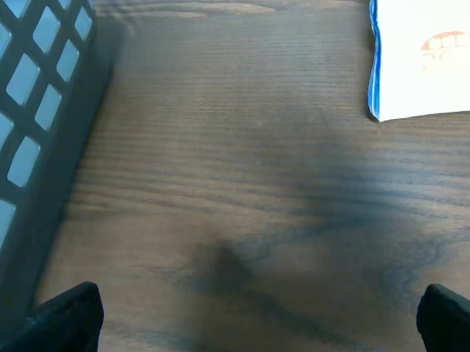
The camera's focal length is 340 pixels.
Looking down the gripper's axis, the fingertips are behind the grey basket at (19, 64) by 100mm.
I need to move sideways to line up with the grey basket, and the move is 116mm left.
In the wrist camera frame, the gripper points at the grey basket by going up.
